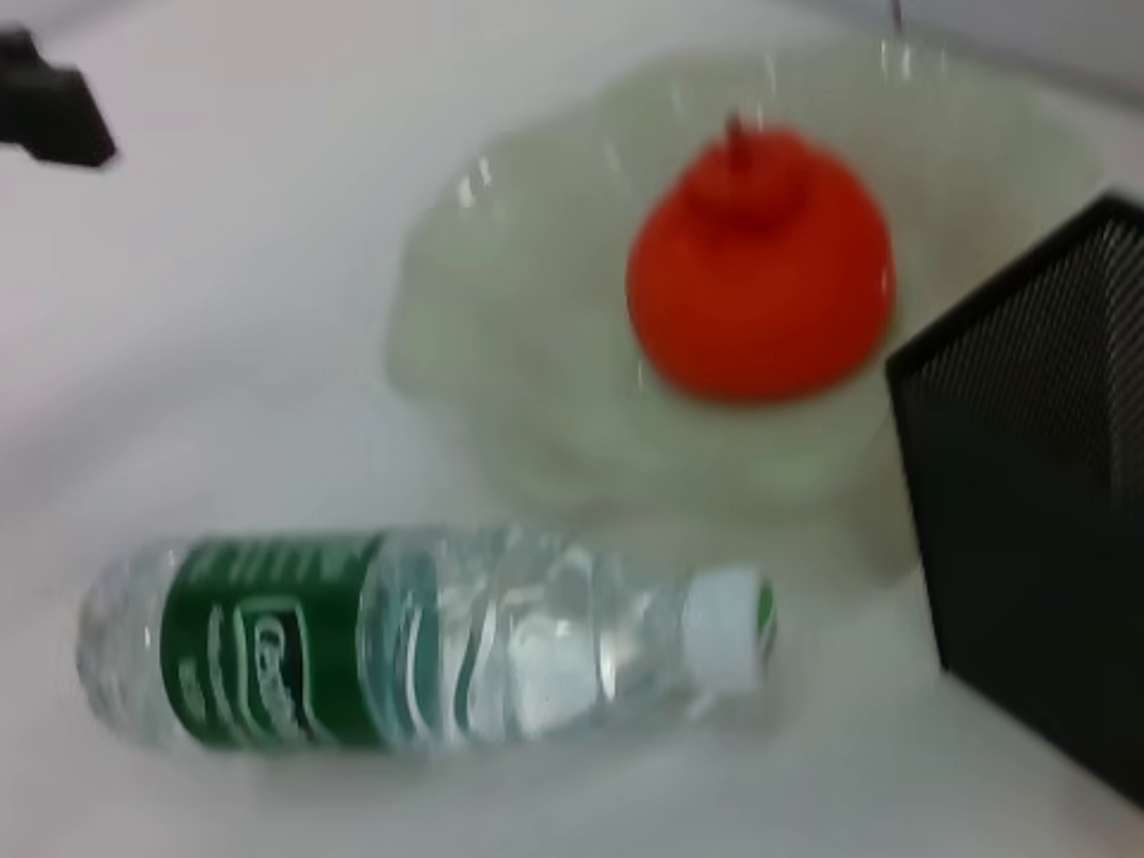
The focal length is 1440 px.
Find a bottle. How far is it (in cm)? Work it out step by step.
Pixel: (401, 639)
Opposite edges: (77, 657), (772, 625)
Apparent size = sqrt((772 - 77)^2 + (657 - 625)^2) = 696 px
Physical size ≈ 18.2 cm
Depth = focal length * physical size / apparent size = 1440 * 18.2 / 696 = 37.7 cm
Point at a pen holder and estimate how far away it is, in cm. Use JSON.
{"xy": [1128, 418], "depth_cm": 35.9}
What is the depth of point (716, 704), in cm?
38.6
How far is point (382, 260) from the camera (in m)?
0.562
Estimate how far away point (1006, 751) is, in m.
0.358
